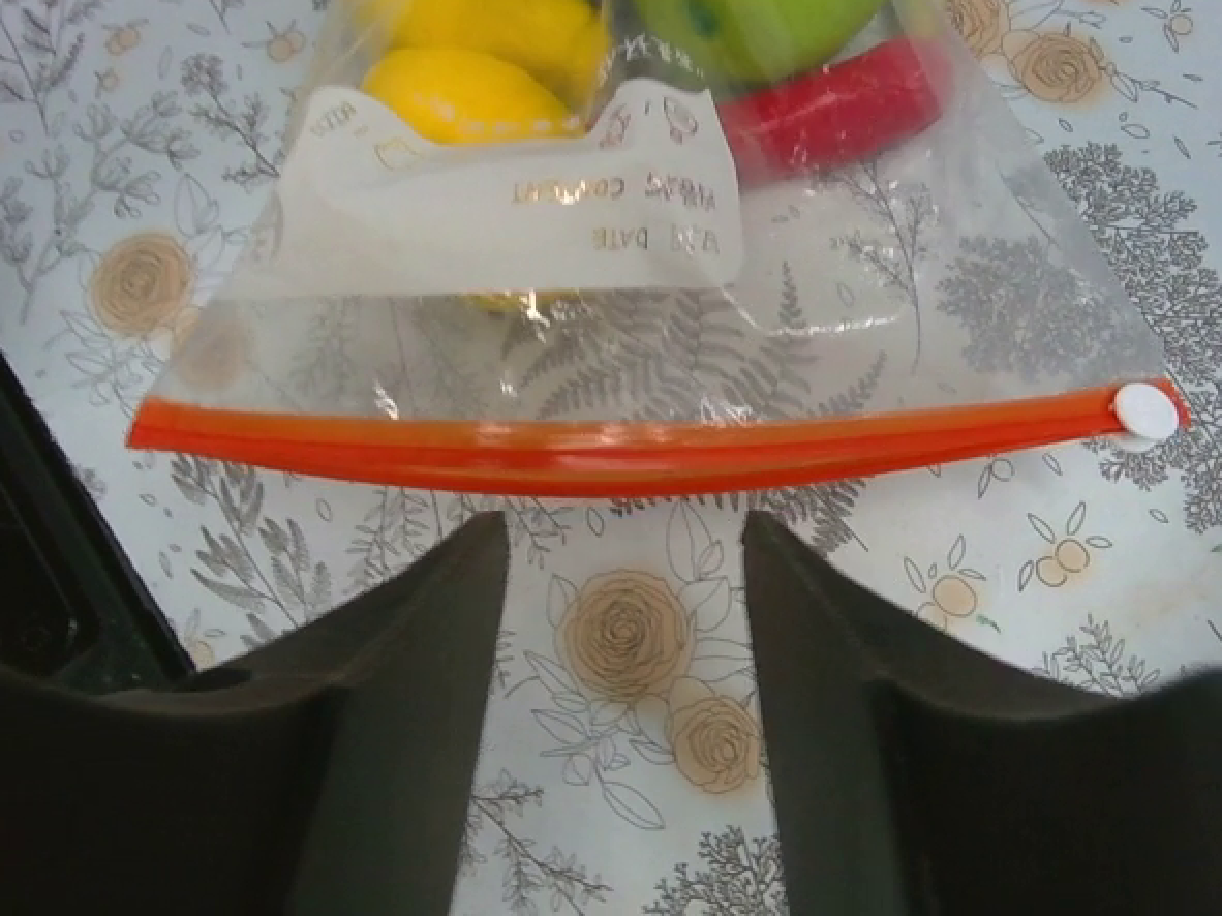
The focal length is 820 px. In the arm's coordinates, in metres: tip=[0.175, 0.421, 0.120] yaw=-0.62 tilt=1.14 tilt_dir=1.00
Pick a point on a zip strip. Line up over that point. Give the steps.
Zip strip: pixel (650, 449)
Where the gripper would land: (664, 580)
Offset right in the image: about 0.003 m
Offset up in the image: about 0.022 m
Image right, in the arm's axes = (cos(yaw), sin(yaw)) = (cos(-0.62), sin(-0.62)) = (0.814, -0.581)
Image up, in the arm's axes = (-sin(yaw), cos(yaw)) = (0.581, 0.814)
Move = offset right * image right + offset up * image up = 0.003 * (0.814, -0.581) + 0.022 * (0.581, 0.814) = (0.015, 0.016) m
Goal = tip + move = (0.175, 0.421) + (0.015, 0.016) = (0.190, 0.437) m
Distance to move = sqrt(0.015^2 + 0.016^2) = 0.022 m
Lined up to begin with (within 0.02 m)? 0.022 >= 0.02, so no
